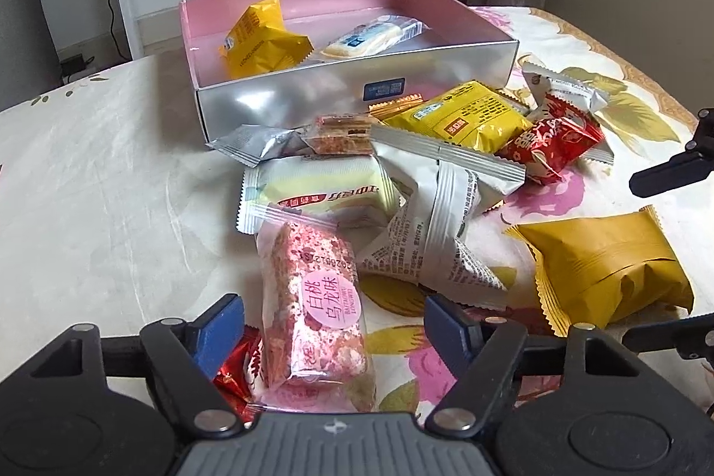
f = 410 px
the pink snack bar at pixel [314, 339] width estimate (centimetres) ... 3.7
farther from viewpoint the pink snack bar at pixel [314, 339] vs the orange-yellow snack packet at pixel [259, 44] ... orange-yellow snack packet
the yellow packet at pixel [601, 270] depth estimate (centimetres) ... 14.8
